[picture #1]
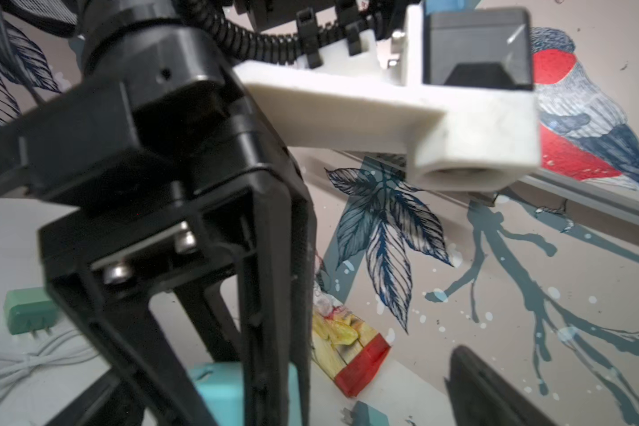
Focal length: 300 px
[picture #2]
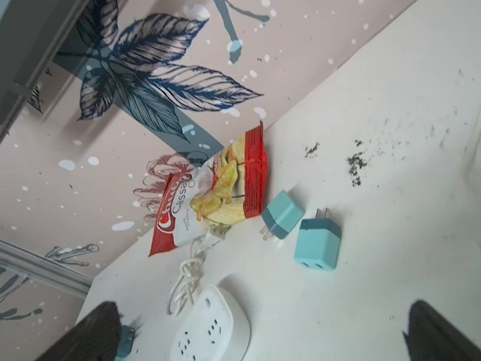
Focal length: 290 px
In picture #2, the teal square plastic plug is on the right.
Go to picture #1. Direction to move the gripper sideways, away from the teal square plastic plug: right.
